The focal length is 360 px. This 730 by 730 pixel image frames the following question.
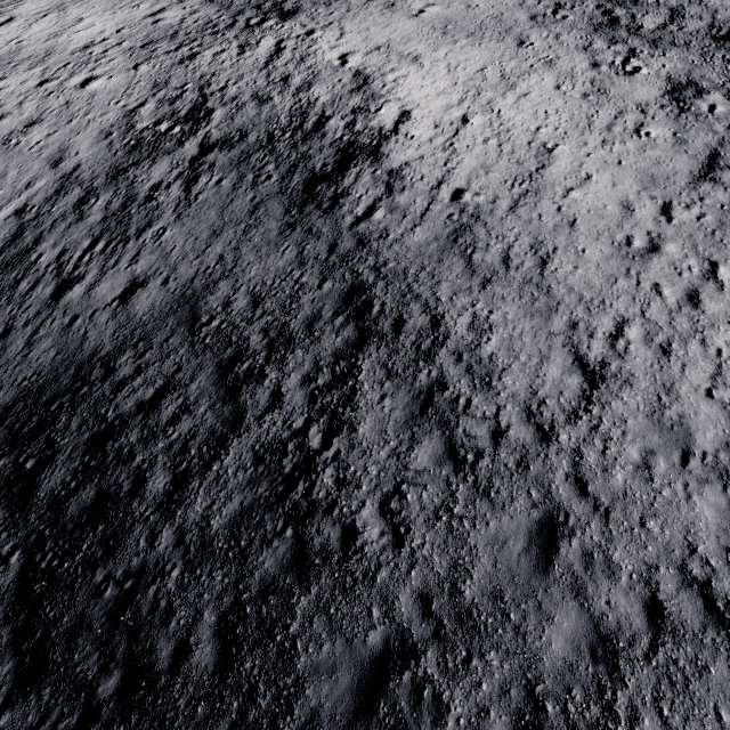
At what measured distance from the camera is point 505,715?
20.5 ft

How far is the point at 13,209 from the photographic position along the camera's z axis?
1645 cm

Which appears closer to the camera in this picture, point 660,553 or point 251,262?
point 660,553

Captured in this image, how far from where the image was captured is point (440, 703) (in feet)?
21.2

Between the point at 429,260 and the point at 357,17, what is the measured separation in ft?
76.9

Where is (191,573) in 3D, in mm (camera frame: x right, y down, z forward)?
(-3958, 4736, 8305)

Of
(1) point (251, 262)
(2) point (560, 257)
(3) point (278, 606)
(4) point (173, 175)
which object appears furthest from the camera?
(4) point (173, 175)

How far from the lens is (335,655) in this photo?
706 cm

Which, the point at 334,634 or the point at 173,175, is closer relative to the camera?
the point at 334,634

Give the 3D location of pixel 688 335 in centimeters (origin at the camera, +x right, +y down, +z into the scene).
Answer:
(853, -77, 963)

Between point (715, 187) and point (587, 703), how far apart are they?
16155 millimetres

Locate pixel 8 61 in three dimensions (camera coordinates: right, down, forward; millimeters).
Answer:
(-23636, -20157, 24203)

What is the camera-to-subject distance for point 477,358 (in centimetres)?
984

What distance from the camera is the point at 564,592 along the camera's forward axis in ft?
23.0

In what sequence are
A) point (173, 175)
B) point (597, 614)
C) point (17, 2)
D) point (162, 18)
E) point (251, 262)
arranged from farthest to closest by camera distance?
1. point (17, 2)
2. point (162, 18)
3. point (173, 175)
4. point (251, 262)
5. point (597, 614)

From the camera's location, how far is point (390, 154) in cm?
1527

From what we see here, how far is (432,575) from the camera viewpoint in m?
7.48

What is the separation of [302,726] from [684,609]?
23.9 ft

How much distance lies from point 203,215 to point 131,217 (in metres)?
3.23

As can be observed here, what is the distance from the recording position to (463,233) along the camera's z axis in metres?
12.4

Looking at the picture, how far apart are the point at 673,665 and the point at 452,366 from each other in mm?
6910

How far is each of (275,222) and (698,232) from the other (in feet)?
46.9

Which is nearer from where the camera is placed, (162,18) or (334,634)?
(334,634)
